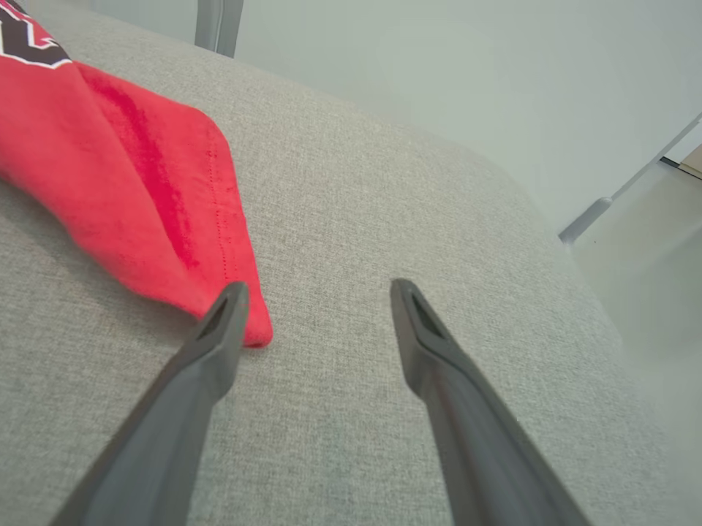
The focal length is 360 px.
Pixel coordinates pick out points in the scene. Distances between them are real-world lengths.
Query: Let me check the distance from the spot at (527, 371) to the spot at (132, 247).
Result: 220 millimetres.
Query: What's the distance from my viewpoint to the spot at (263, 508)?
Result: 123 millimetres.
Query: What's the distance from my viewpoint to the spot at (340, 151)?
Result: 290 millimetres.
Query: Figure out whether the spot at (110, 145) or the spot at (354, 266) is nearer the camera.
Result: The spot at (110, 145).
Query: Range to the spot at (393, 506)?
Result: 143 millimetres.
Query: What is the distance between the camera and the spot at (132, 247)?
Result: 128 millimetres.
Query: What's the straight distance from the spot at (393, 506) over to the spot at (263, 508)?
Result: 52 millimetres.
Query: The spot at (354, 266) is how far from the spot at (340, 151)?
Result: 122 millimetres.
